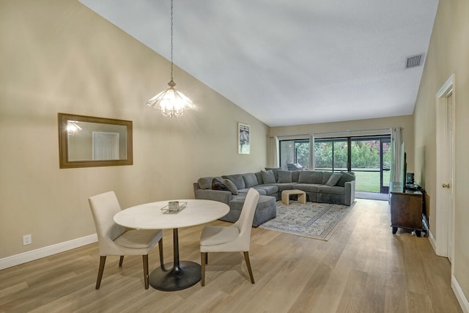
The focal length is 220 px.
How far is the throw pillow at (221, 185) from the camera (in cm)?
467.6
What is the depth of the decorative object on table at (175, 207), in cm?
234.0
